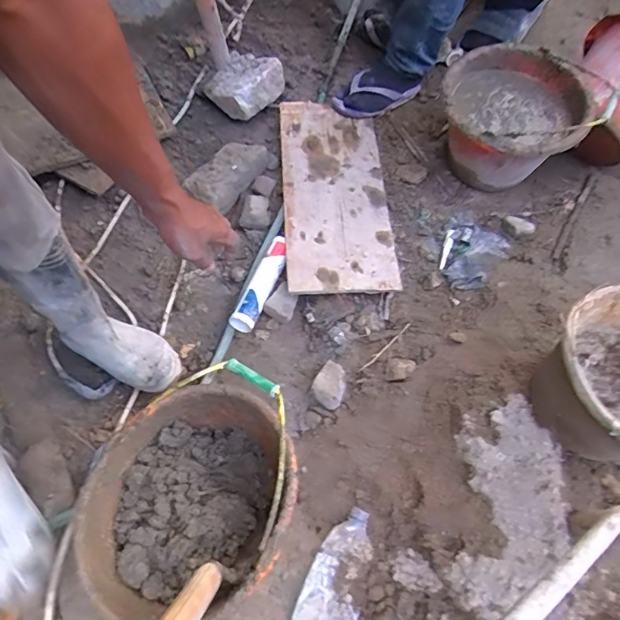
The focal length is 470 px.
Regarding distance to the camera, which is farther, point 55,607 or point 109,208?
point 109,208

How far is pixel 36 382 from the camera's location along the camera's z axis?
3.031ft

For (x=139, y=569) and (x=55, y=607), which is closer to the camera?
(x=139, y=569)

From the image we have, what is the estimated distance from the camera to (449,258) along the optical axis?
1007 millimetres

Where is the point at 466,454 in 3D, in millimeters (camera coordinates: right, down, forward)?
(248, 228, 749)

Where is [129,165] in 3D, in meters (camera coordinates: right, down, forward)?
(-0.162, -0.130, 0.424)

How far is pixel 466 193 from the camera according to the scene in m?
1.07

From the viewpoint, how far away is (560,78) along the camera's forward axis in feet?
3.06

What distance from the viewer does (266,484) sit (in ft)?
2.49

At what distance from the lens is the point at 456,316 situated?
94.6cm

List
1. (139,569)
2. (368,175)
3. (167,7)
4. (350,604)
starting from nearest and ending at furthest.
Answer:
(139,569)
(350,604)
(368,175)
(167,7)

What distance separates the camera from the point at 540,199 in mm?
1066

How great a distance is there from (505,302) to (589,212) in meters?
0.31

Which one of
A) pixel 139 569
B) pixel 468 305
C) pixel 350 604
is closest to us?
pixel 139 569

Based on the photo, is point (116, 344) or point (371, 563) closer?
point (371, 563)

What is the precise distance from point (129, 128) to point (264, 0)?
1204 millimetres

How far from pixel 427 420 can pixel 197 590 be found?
0.46 metres

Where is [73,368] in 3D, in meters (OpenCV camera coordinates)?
(-0.457, 0.113, 0.913)

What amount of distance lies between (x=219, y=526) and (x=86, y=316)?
1.283ft

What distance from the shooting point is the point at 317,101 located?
123.5cm

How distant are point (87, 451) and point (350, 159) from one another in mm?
827

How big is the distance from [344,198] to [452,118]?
0.27 metres

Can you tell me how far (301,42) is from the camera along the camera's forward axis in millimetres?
1307
